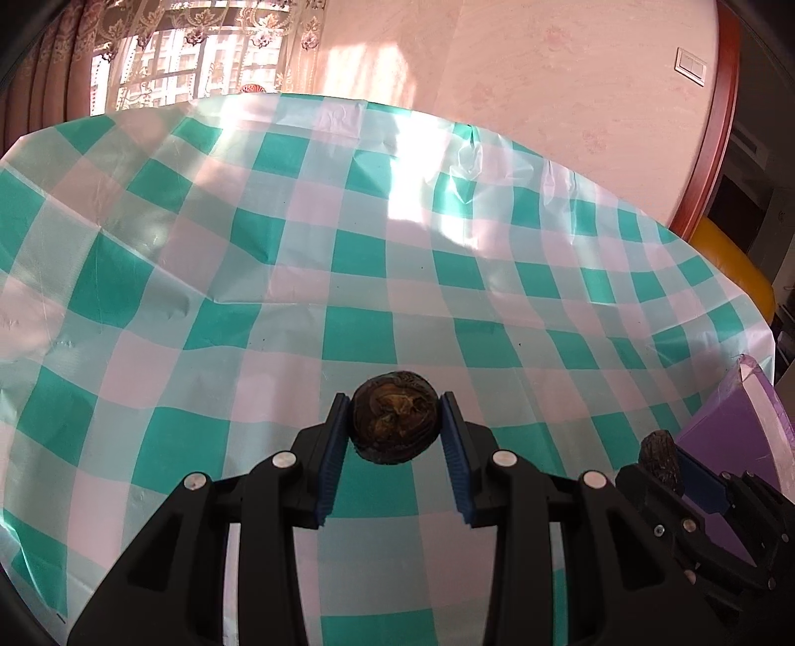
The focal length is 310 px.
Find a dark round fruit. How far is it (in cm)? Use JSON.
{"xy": [394, 420], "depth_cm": 10.4}
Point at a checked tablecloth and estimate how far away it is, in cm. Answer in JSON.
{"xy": [358, 278], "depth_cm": 29.9}
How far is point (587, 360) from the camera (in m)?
0.283
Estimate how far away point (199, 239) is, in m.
0.215
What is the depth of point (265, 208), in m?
0.289
